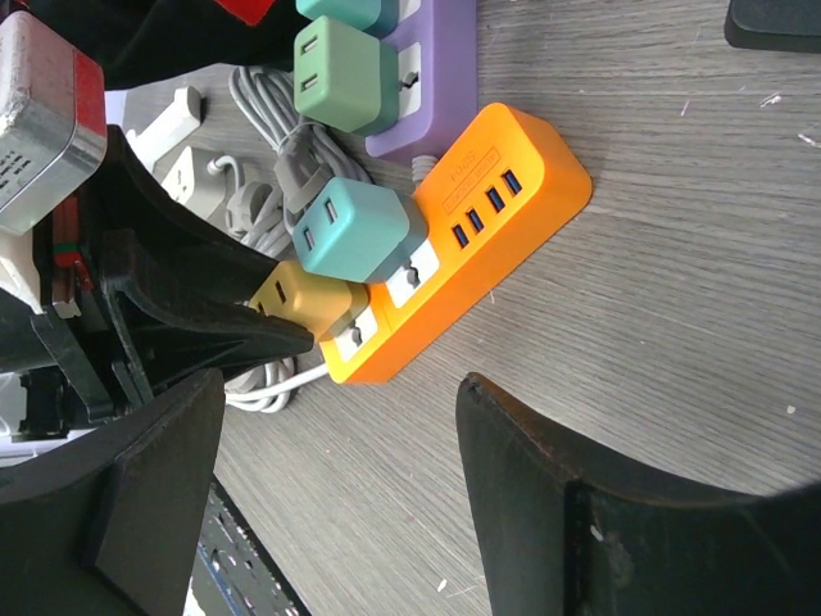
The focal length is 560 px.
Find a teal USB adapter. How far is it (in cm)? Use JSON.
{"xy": [359, 231], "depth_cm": 22.8}
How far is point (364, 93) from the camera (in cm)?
25.1
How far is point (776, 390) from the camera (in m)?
0.167
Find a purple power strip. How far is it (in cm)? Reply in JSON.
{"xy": [439, 26], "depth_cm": 25.5}
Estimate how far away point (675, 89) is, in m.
0.195
